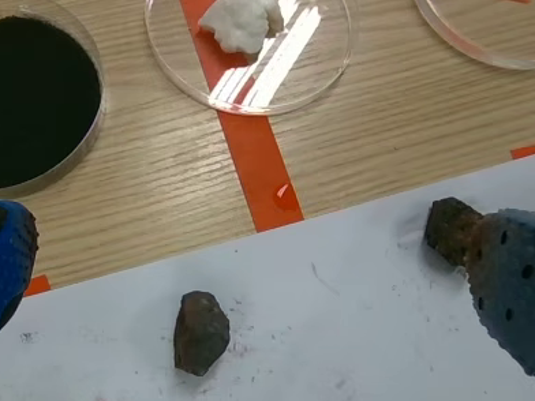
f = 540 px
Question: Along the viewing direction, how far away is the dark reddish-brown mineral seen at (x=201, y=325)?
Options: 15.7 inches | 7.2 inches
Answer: 7.2 inches

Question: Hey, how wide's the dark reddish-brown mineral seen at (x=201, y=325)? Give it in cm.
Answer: 1.9 centimetres

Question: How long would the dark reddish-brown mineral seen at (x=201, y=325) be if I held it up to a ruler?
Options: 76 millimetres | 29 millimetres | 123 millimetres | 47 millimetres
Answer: 29 millimetres

